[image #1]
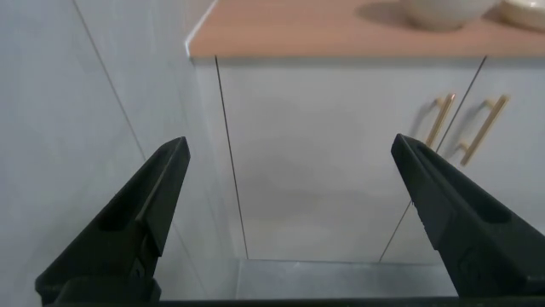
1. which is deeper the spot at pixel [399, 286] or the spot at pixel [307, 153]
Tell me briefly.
The spot at pixel [399, 286] is deeper.
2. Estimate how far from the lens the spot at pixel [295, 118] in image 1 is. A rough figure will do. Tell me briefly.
About 0.47 meters from the camera.
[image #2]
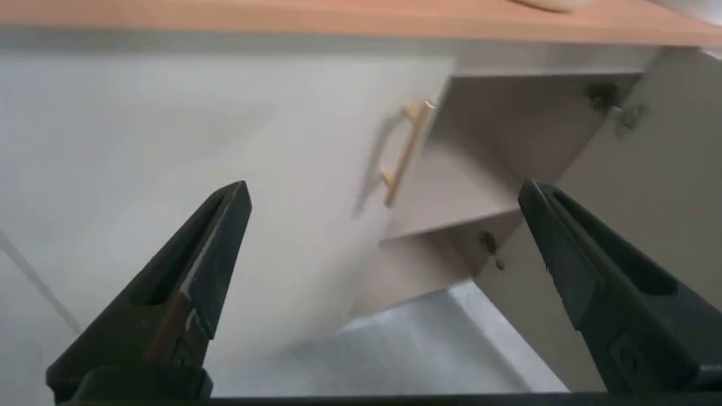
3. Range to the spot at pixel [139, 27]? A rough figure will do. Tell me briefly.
The camera is 0.21 meters from the spot at pixel [139, 27].
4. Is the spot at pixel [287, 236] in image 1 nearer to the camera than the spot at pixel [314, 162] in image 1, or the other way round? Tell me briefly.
It's the spot at pixel [314, 162] in image 1.
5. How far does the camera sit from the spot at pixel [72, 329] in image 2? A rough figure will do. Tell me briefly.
0.43 meters from the camera.
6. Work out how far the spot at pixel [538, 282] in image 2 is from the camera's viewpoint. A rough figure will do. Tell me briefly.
Roughly 0.80 meters from the viewpoint.
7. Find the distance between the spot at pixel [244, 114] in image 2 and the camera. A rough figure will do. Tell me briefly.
Close to 0.30 meters.
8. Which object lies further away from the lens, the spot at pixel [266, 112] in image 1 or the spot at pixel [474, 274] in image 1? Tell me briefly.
The spot at pixel [266, 112] in image 1 is the farther one.
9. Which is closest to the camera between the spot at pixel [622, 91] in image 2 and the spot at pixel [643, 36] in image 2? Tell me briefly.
It's the spot at pixel [643, 36] in image 2.
